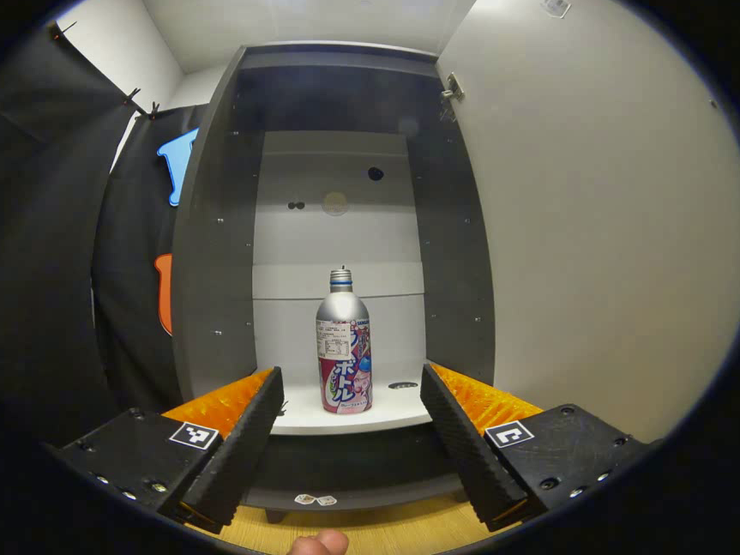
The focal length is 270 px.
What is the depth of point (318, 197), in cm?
56.0
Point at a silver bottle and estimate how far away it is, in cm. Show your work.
Location: (344, 347)
Edge pixels: (315, 342), (370, 339)
Span in the image = √((370 - 315)² + (342 - 339)²) = 55 px
Physical span ≈ 5.9 cm
Distance = focal length × physical span / span in the image = 270 × 5.9 / 55 = 29.0 cm
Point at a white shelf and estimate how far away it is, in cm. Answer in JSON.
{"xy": [305, 418], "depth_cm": 24.7}
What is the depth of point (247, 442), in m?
0.080
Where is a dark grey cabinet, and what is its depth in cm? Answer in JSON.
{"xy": [213, 238], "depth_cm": 30.6}
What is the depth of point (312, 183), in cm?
56.7
